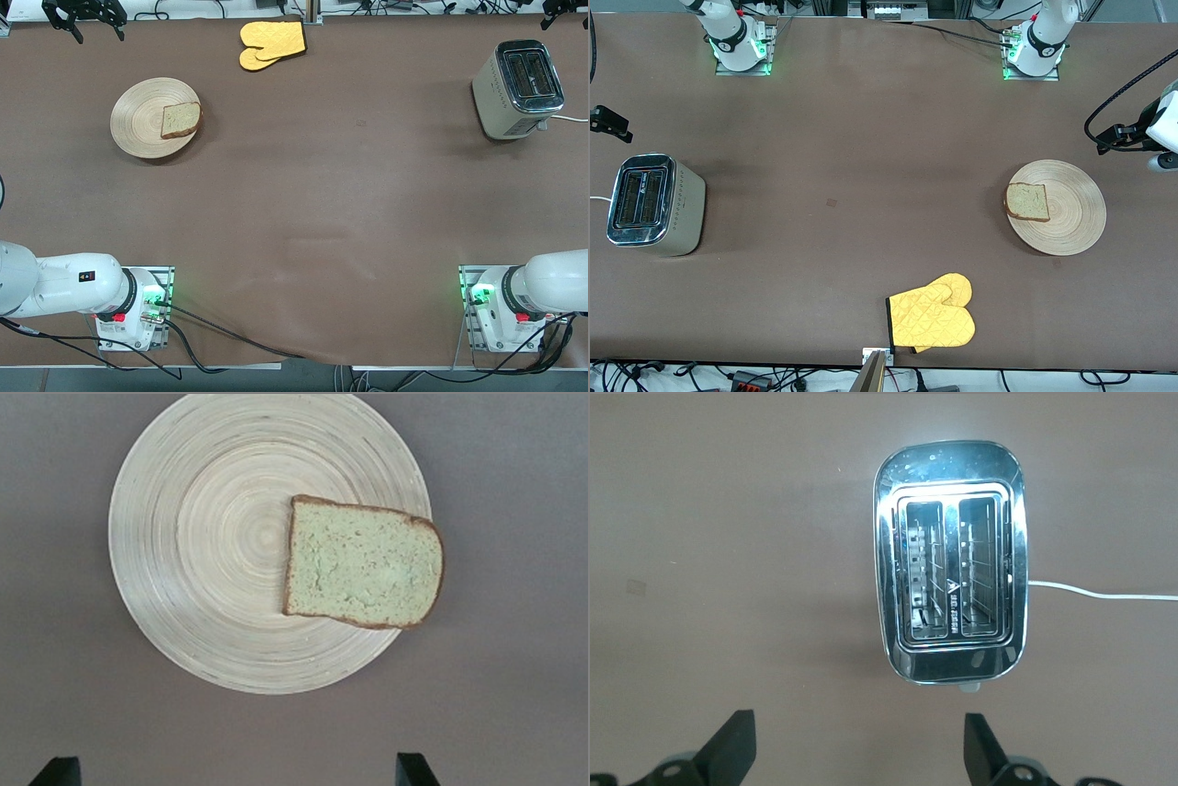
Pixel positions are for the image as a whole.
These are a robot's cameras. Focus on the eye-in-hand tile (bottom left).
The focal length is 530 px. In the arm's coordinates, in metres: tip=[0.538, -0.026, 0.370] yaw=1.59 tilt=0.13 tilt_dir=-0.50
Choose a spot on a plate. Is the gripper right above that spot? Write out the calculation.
Plate: pixel (201, 545)
Going straight down, the gripper lands at: (288, 554)
Error right in the picture ≈ -0.087 m
Error up in the picture ≈ 0.008 m
Picture right, in the arm's axes = (cos(yaw), sin(yaw)) = (cos(1.59), sin(1.59)) = (-0.019, 1.000)
Picture up, in the arm's axes = (-sin(yaw), cos(yaw)) = (-1.000, -0.019)
Move = error right × picture right + error up × picture up = -0.087 × (-0.019, 1.000) + 0.008 × (-1.000, -0.019) = (-0.006, -0.087) m
Goal = tip + move = (0.538, -0.026) + (-0.006, -0.087) = (0.532, -0.113) m
Distance to move = √((-0.006)² + (-0.087)²) = 0.087 m
Lined up (within 0.02 m)? 0.087 ≥ 0.02, so no
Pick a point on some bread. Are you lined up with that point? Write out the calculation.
Bread: pixel (363, 563)
Going straight down, the gripper lands at: (288, 554)
Error right in the picture ≈ 0.069 m
Error up in the picture ≈ -0.005 m
Picture right, in the arm's axes = (cos(yaw), sin(yaw)) = (cos(1.59), sin(1.59)) = (-0.019, 1.000)
Picture up, in the arm's axes = (-sin(yaw), cos(yaw)) = (-1.000, -0.019)
Move = error right × picture right + error up × picture up = 0.069 × (-0.019, 1.000) + (-0.005) × (-1.000, -0.019) = (0.004, 0.069) m
Goal = tip + move = (0.538, -0.026) + (0.004, 0.069) = (0.542, 0.043) m
Distance to move = √(0.004² + 0.069²) = 0.069 m
Lined up (within 0.02 m)? 0.069 ≥ 0.02, so no
